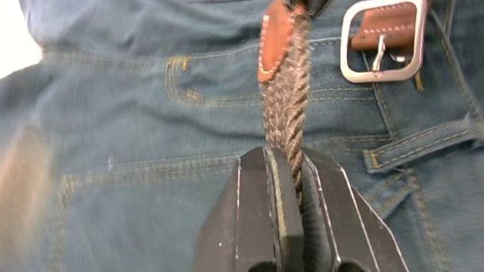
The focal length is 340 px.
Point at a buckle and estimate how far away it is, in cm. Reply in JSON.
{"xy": [394, 75], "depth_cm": 17.6}
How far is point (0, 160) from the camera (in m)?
0.281
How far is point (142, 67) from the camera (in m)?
0.264
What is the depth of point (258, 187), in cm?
7.0
